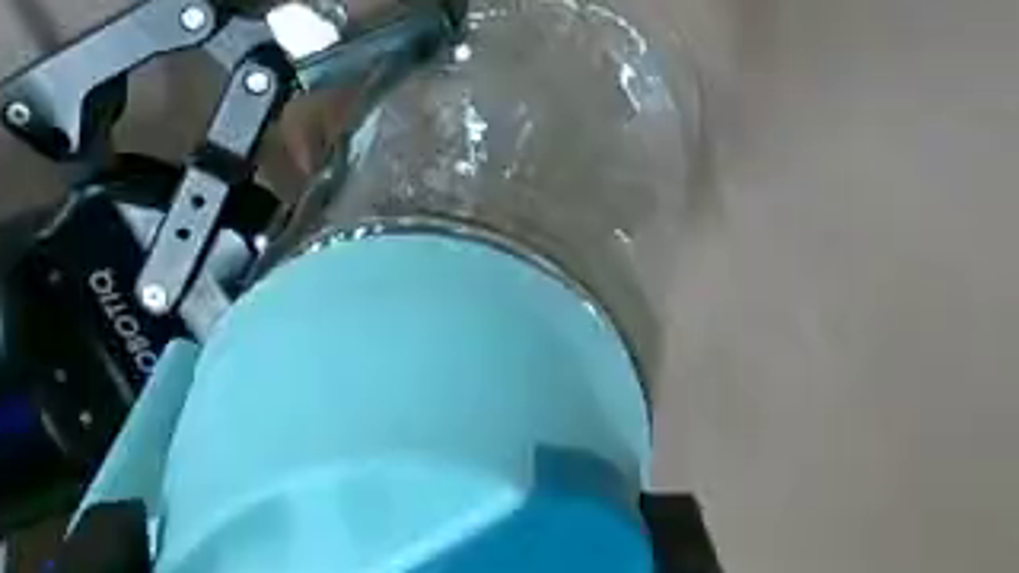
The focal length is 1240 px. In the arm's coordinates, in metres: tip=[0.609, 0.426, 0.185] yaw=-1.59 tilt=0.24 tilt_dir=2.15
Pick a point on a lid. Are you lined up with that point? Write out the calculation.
Lid: pixel (402, 405)
Spot straight below the gripper: (398, 539)
Gap right in the picture ≈ 0.004 m
Gap up in the picture ≈ 0.023 m
Picture right, in the arm's axes = (cos(yaw), sin(yaw)) = (cos(-1.59), sin(-1.59)) = (-0.019, -1.000)
Picture up, in the arm's axes = (-sin(yaw), cos(yaw)) = (1.000, -0.019)
Move = gap right × picture right + gap up × picture up = 0.004 × (-0.019, -1.000) + 0.023 × (1.000, -0.019) = (0.023, -0.004) m
Target = tip + move = (0.609, 0.426) + (0.023, -0.004) = (0.632, 0.422) m
Distance to move = √(0.023² + (-0.004)²) = 0.023 m
Lined up (within 0.02 m)? 0.023 ≥ 0.02, so no
